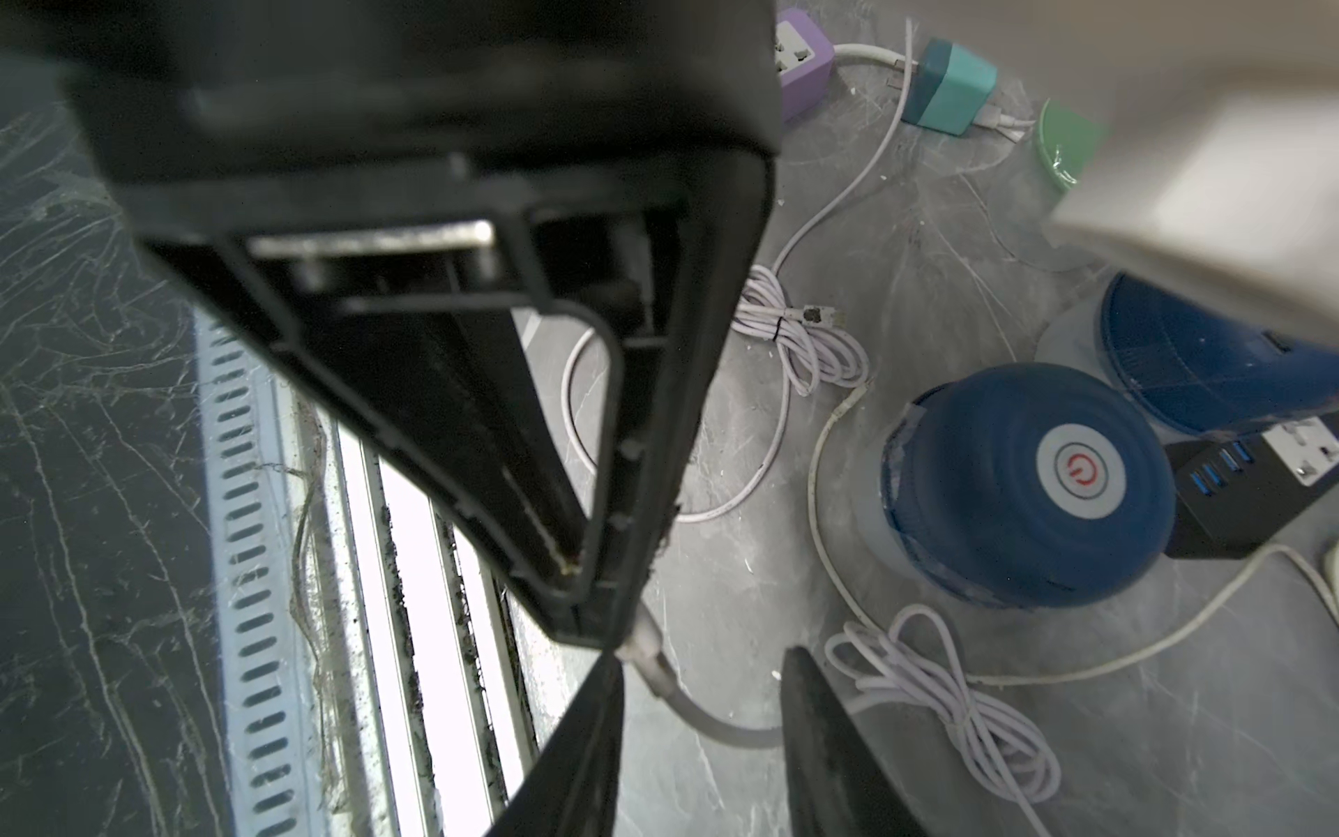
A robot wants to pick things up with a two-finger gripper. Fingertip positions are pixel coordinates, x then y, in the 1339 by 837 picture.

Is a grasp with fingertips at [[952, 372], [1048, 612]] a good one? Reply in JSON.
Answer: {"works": true}

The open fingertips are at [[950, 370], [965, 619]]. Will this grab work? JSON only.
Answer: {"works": true}

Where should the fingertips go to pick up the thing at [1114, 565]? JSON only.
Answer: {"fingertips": [[960, 370], [1038, 616]]}

